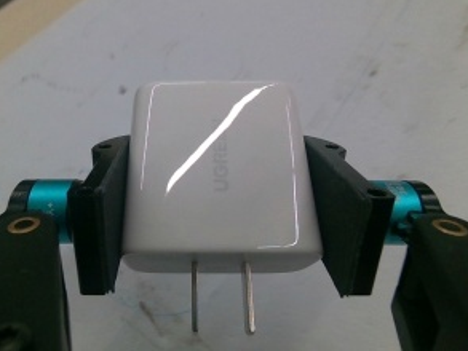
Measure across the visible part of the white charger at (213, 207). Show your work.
Actual size ~ 4.9 cm
Edge pixels: (126, 207), (313, 207)
Size in pixels = 313 - 126 = 187 px
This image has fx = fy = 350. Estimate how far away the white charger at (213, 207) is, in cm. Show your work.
Distance = focal length * actual size / size in pixels = 350 * 4.9 / 187 = 9.2 cm
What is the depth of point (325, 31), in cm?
22.6
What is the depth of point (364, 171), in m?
0.172
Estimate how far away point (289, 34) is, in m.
0.227
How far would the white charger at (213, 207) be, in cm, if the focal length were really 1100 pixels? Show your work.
Distance = focal length * actual size / size in pixels = 1100 * 4.9 / 187 = 28.8 cm
